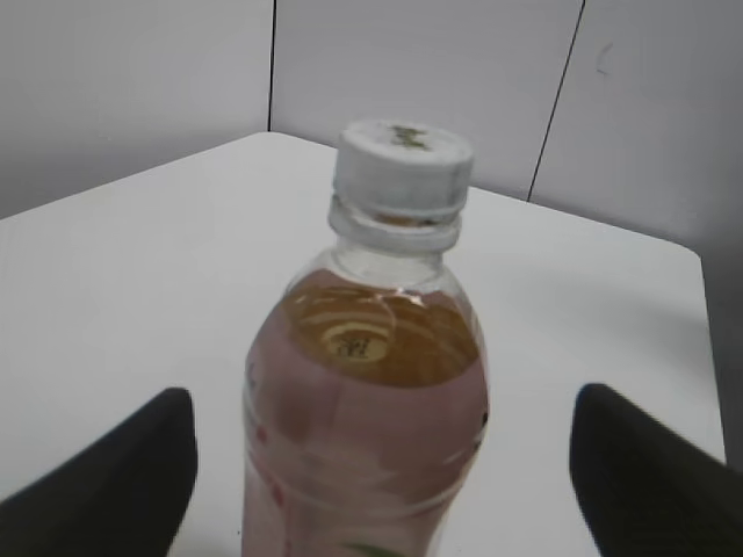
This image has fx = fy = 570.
How far is the bottle at (366, 431) from me, looking through this camera?
A. 11 centimeters
B. 21 centimeters

A

